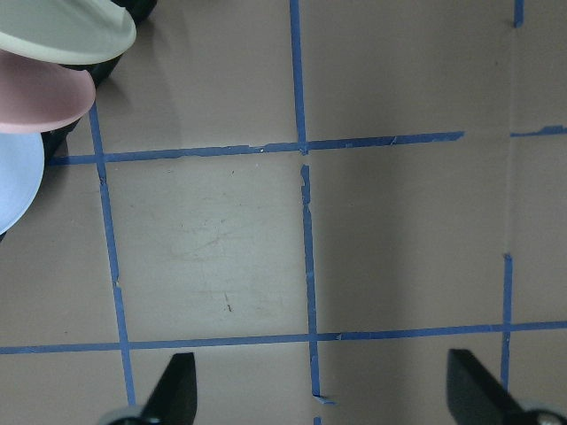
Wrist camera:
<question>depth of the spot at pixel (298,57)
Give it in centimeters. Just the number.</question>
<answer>46.0</answer>
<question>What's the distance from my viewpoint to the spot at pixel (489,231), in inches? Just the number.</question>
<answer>19.2</answer>
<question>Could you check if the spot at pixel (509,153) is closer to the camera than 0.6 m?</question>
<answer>Yes</answer>
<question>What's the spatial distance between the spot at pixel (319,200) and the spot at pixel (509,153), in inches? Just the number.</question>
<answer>8.8</answer>
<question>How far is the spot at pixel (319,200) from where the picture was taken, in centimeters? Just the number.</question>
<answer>48.7</answer>
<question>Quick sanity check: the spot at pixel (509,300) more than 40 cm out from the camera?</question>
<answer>Yes</answer>
